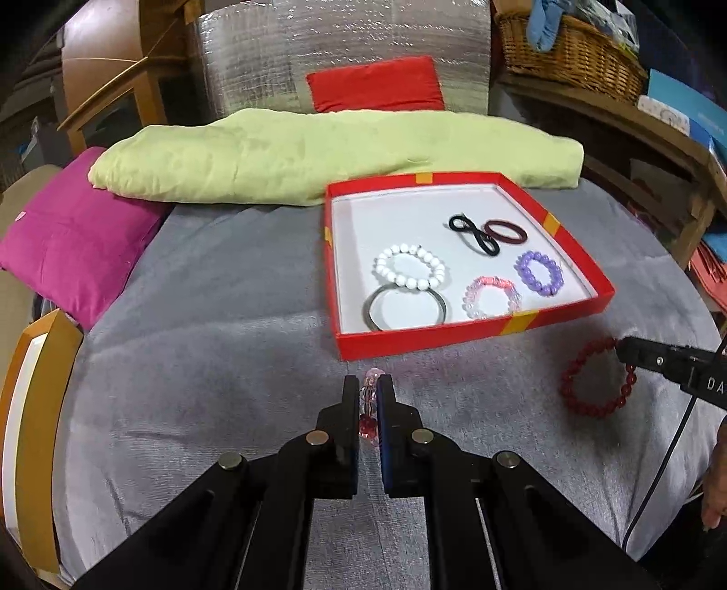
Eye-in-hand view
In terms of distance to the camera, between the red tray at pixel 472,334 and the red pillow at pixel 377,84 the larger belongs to the red pillow.
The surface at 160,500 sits 0.126 meters from the camera.
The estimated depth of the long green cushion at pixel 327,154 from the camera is 0.345 meters.
